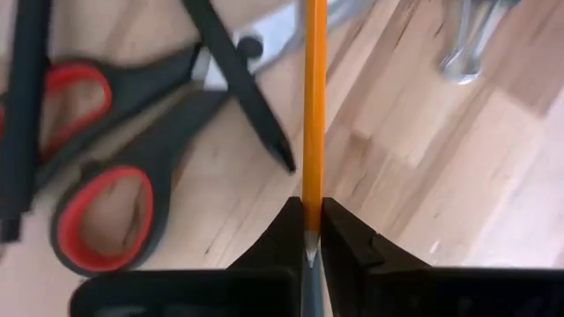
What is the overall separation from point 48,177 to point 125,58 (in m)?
0.05

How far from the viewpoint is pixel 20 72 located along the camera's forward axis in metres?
0.10

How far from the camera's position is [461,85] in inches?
5.00

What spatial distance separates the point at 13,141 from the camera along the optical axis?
93 mm

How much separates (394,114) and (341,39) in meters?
0.04

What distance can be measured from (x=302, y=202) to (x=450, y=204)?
0.08 metres

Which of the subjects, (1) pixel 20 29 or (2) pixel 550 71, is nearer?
(1) pixel 20 29

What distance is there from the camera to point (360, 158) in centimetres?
12.4

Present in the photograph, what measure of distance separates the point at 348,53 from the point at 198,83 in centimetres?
6.3

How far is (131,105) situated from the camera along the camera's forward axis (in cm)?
10.7

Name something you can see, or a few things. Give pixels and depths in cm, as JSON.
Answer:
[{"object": "orange pencil", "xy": [314, 105], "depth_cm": 10.5}]

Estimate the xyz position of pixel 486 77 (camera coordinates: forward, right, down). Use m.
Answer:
(0.128, 0.089, -0.037)

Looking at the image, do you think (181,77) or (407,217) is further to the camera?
(407,217)

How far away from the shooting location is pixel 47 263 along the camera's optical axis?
4.43 inches

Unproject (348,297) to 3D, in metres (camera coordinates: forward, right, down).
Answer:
(0.068, 0.014, 0.033)

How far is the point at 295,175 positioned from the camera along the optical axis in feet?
0.40

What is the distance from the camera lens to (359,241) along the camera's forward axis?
2.72 inches
